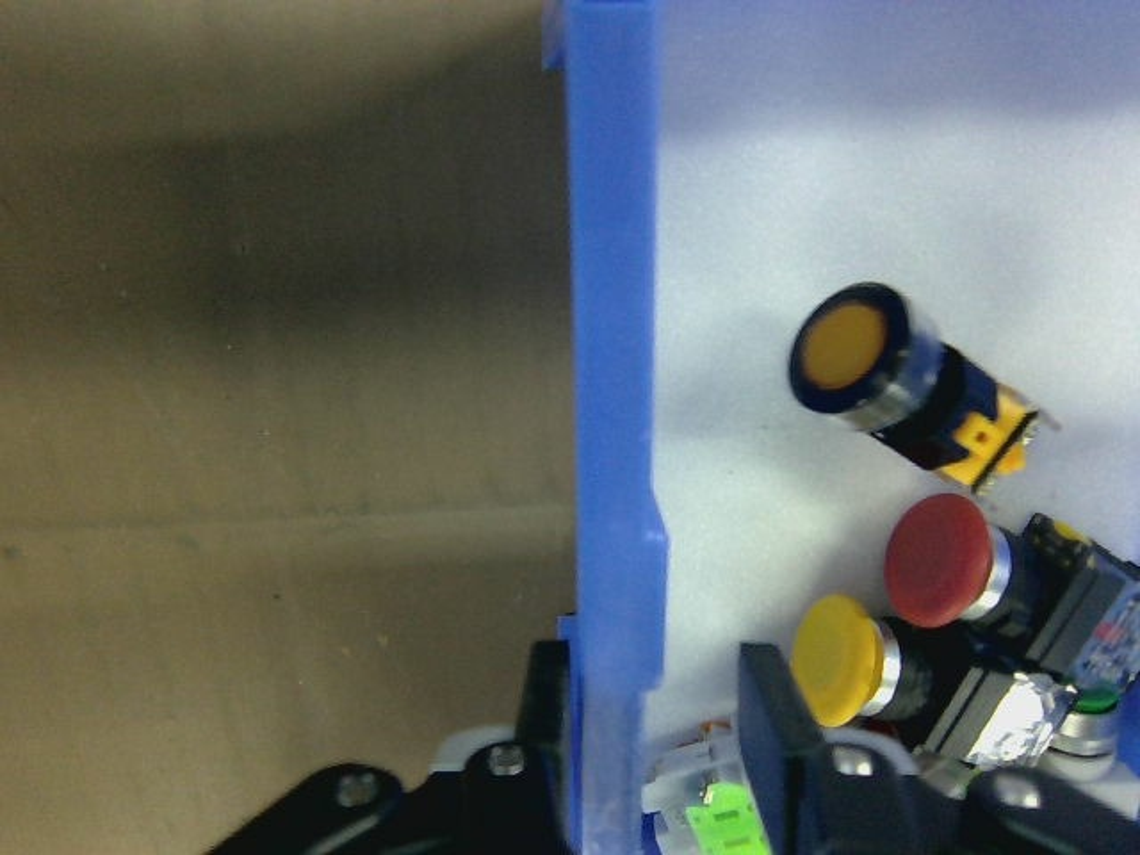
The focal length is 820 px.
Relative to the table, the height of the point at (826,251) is seventeen millimetres.
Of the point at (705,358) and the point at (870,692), the point at (705,358) is lower.
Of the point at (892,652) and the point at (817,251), the point at (892,652) is higher.
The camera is two hundred forty-nine millimetres above the table.
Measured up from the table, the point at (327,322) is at zero millimetres.
